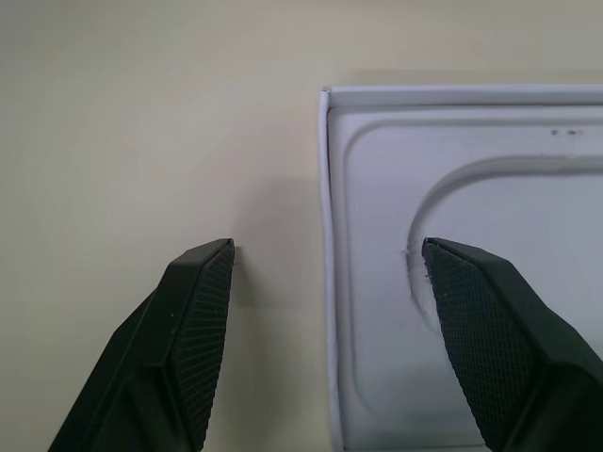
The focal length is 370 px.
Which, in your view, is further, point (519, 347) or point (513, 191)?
point (513, 191)

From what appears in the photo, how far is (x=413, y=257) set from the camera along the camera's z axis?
100 millimetres

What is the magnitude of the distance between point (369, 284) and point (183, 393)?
54 millimetres

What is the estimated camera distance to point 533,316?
0.061m

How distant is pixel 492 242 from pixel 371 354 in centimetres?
4.6

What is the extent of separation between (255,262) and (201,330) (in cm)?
3.0

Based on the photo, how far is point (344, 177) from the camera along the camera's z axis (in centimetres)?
9.8

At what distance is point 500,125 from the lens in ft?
0.343

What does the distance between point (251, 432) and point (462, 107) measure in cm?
10.2

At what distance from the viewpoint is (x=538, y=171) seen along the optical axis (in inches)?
4.11

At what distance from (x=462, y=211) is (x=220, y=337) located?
0.240ft

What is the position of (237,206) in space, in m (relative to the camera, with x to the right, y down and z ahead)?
(-0.016, -0.005, 0.102)

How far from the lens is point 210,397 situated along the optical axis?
0.237 ft

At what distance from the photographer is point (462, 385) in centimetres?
7.8

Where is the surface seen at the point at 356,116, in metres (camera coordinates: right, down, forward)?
(0.016, -0.030, 0.103)

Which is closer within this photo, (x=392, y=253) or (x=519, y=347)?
(x=519, y=347)

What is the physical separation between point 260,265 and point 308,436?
43 mm

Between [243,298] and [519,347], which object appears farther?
[243,298]

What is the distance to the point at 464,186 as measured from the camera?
0.106 m

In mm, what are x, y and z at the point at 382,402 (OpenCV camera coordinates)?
(21, 43, 90)

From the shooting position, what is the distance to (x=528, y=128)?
0.344ft
